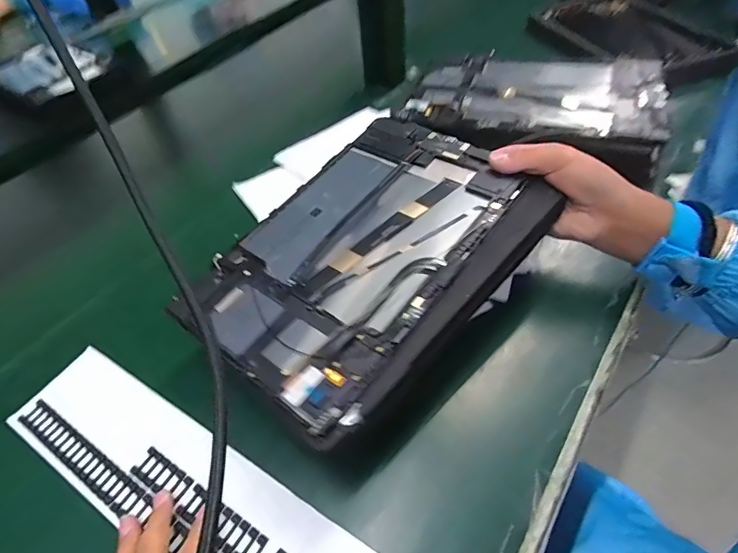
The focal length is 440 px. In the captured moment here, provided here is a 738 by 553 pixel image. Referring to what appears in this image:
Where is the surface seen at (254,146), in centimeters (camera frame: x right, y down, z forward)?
(-23.1, -26.2, 87.9)

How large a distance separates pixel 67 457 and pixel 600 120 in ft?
1.649

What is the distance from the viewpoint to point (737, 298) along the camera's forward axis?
28.6cm

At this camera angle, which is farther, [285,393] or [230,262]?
[230,262]

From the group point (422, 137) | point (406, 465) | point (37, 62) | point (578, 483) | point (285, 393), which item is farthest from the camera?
point (37, 62)

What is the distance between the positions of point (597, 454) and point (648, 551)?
1.439 ft

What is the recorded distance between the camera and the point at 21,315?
734 millimetres

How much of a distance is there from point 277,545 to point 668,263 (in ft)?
1.004

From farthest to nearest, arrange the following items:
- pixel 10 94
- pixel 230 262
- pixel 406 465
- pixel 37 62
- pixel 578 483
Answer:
pixel 37 62 → pixel 10 94 → pixel 578 483 → pixel 230 262 → pixel 406 465

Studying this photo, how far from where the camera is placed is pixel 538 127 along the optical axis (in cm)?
39.9

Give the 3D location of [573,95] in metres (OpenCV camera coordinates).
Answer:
(0.204, -0.181, 0.437)

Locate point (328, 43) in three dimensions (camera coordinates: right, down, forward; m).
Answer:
(-0.063, -0.366, 0.687)

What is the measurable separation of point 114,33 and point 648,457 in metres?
1.250

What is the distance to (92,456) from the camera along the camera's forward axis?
0.296 meters

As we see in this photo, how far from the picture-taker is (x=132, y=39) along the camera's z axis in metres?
0.915

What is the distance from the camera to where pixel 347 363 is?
0.815 feet

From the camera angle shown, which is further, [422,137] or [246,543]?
[422,137]

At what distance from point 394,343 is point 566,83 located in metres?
0.361

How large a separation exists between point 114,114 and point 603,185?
48.54 inches

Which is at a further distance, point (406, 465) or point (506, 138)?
point (506, 138)

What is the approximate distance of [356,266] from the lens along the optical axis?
0.291 meters

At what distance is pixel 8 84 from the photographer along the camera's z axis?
65.7 cm

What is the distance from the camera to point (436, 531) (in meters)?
0.248
